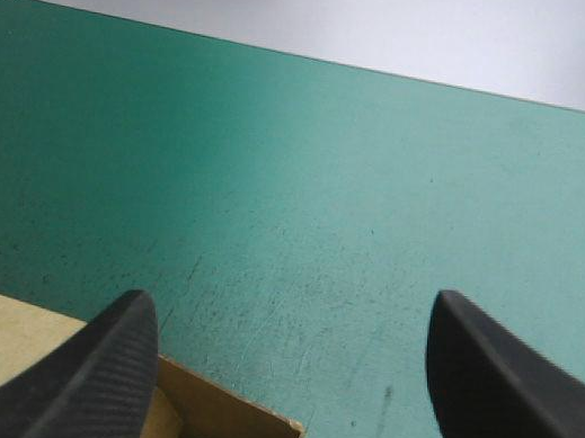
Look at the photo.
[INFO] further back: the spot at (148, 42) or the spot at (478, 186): The spot at (148, 42).
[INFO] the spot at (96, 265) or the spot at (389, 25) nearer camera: The spot at (96, 265).
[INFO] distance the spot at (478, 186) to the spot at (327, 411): 271 mm.
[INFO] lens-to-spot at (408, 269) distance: 517 mm.
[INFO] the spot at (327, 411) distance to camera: 451 mm.
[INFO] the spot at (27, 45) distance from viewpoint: 654 mm.
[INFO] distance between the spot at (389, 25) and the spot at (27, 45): 1168 mm.
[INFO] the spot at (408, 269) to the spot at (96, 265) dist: 285 mm.
